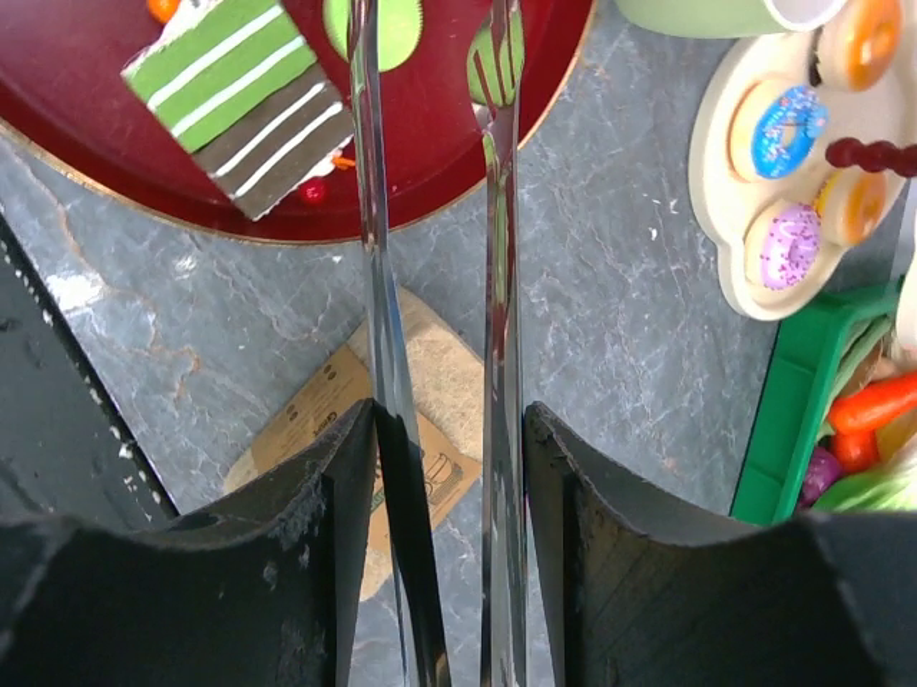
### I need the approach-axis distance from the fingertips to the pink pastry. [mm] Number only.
250

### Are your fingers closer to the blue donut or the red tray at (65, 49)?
red tray

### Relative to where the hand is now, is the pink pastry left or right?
right

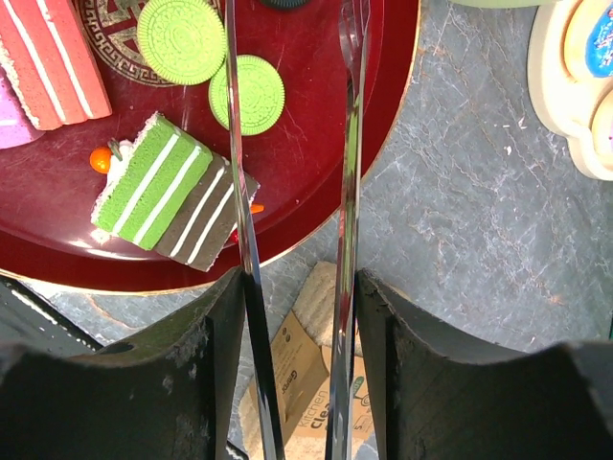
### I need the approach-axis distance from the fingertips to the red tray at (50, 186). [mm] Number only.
67

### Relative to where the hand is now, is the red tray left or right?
left

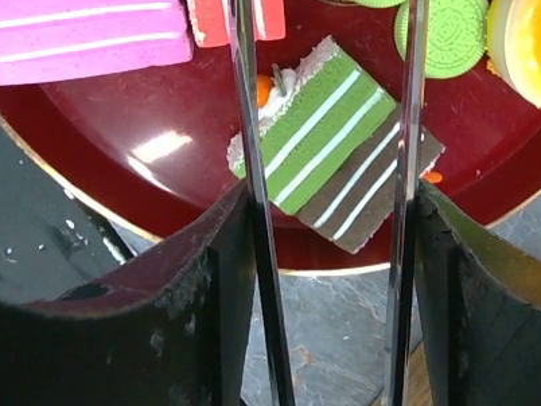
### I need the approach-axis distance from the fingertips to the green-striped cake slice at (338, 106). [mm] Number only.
57

